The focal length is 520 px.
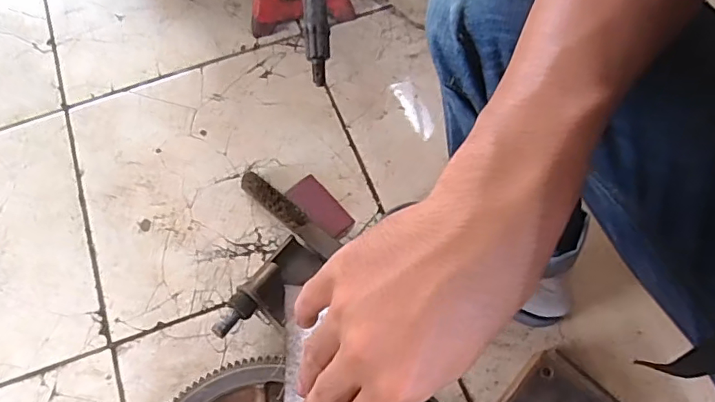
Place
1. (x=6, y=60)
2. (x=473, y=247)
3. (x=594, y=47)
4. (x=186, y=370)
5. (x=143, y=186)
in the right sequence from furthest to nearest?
(x=6, y=60) → (x=143, y=186) → (x=186, y=370) → (x=594, y=47) → (x=473, y=247)

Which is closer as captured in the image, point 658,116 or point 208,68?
point 658,116

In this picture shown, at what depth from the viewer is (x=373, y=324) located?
210mm

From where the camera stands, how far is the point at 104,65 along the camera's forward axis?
852mm

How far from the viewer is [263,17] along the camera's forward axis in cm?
86.0

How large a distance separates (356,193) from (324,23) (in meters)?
0.26

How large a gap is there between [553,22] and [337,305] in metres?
0.16

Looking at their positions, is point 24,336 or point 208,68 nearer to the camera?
point 24,336

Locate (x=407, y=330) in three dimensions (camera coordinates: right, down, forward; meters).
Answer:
(0.020, 0.052, 0.207)

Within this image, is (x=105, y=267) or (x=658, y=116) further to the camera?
(x=105, y=267)

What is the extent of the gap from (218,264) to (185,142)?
0.21 metres

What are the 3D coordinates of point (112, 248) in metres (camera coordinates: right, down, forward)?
(-0.349, 0.068, 0.714)

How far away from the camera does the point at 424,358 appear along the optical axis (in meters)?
0.21

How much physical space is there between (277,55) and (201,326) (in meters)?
0.46

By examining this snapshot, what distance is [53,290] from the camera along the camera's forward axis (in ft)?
2.23

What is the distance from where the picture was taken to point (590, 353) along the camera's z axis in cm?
65.4

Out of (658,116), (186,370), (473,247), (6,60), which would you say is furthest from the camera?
(6,60)

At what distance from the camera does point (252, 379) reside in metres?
0.60

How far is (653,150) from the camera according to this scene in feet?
1.14

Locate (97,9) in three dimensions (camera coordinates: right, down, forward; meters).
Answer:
(-0.458, -0.336, 0.904)

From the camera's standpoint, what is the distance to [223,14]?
90.1cm

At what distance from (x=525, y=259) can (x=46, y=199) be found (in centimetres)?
74.6

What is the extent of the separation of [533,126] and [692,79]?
0.636 ft
